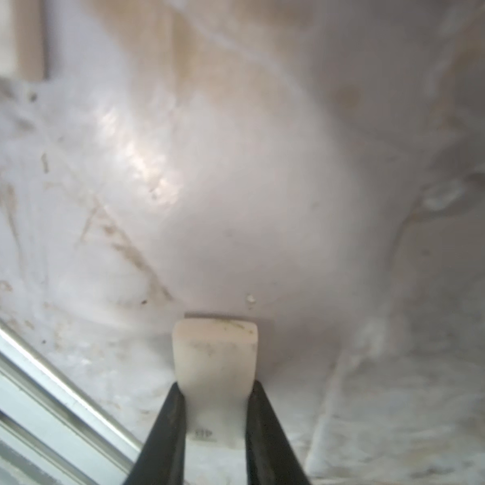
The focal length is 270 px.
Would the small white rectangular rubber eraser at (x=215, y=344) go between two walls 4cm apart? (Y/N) Y
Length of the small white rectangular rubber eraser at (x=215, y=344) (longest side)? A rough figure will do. approximately 4cm
